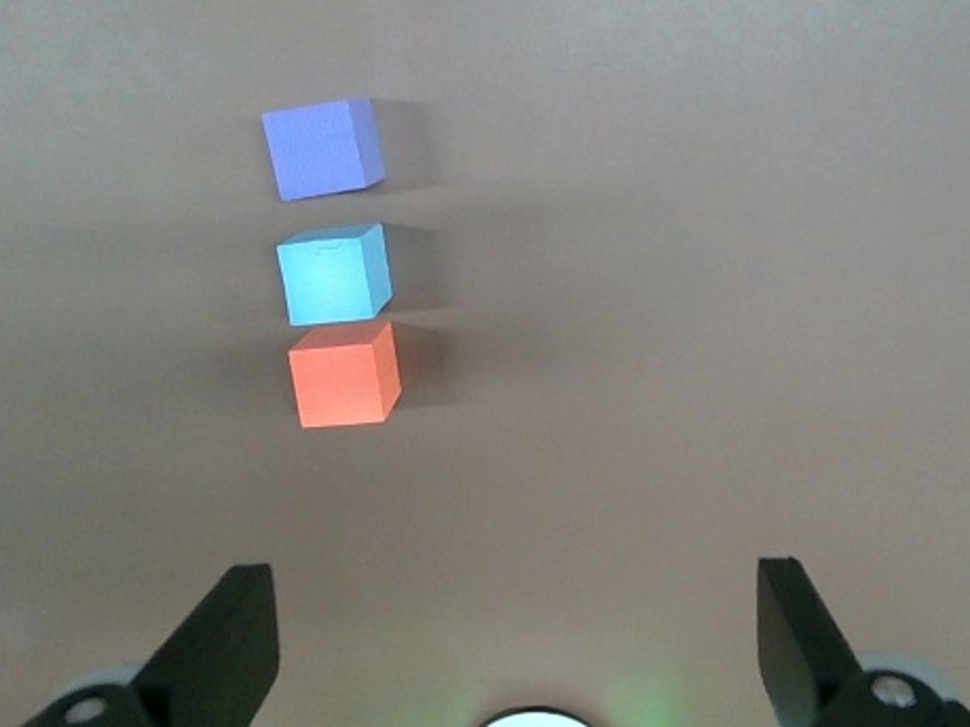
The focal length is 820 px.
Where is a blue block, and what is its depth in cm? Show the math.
Pixel: (334, 271)
Opposite edges: (329, 230), (341, 320)
Size in pixels = sqrt((341 - 329)**2 + (320 - 230)**2) = 91 px
Actual size ~ 6.4 cm
Distance from the camera = focal length * actual size / size in pixels = 820 * 6.4 / 91 = 57.7 cm
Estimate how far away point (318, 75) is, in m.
0.598
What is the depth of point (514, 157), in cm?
61.0
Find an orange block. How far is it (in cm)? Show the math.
Pixel: (343, 366)
Opposite edges: (294, 381), (399, 367)
Size in pixels = sqrt((399 - 294)**2 + (381 - 367)**2) = 106 px
Actual size ~ 7.8 cm
Distance from the camera = focal length * actual size / size in pixels = 820 * 7.8 / 106 = 60.3 cm
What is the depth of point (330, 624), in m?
0.711
